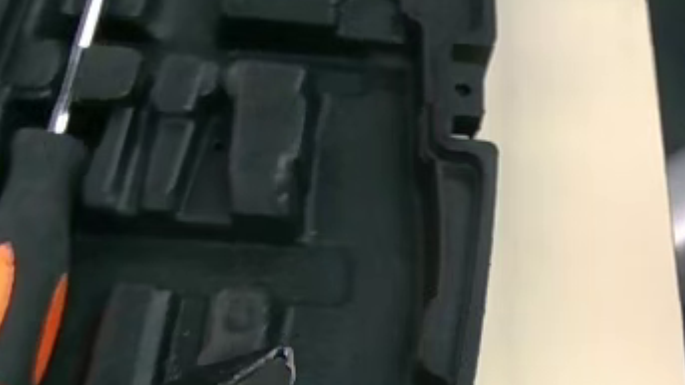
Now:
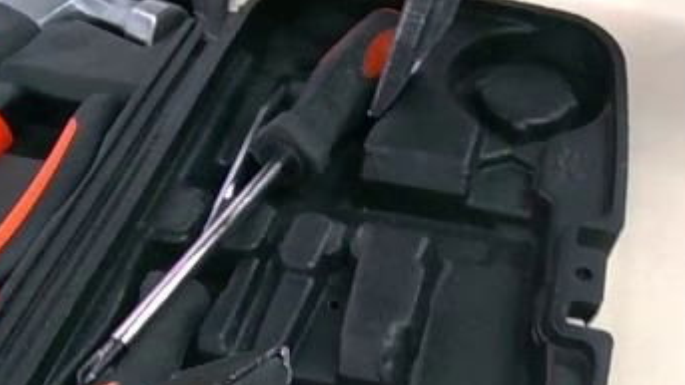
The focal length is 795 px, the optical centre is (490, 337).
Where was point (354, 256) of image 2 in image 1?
[231, 95]
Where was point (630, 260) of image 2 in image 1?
[507, 78]
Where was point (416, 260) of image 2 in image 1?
[295, 92]
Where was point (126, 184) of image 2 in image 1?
out of view
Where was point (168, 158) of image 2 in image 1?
[12, 10]
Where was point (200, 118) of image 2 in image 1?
out of view
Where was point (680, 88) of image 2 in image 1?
out of view
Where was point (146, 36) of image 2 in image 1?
out of view
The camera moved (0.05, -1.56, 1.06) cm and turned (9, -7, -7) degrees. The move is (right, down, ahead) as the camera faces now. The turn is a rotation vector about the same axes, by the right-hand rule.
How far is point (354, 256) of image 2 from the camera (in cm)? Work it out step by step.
In image 1: (231, 95)
Lens distortion: small
With the camera's turn undone = (231, 95) rotated by (-9, 7, 7) degrees = (364, 209)
Disparity in y = 209 - 256 = -47 px
Pixels from centre = 209 - 337 = -128 px
Depth = (focal length × move down - pixels from centre × move ahead) / disparity = (795 × (-1.56) - (-128) × 1.06) / (-47) = (-1240.2 - (-135.68)) / (-47) = -1104.52 / (-47) = 23.5 cm
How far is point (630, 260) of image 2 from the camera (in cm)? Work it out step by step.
In image 1: (507, 78)
Lens distortion: small
With the camera's turn undone = (507, 78) rotated by (-9, 7, 7) degrees = (626, 218)
Disparity in y = 218 - 260 = -42 px
Pixels from centre = 218 - 337 = -119 px
Depth = (focal length × move down - pixels from centre × move ahead) / disparity = (795 × (-1.56) - (-119) × 1.06) / (-42) = (-1240.2 - (-126.14)) / (-42) = -1114.06 / (-42) = 26.5 cm
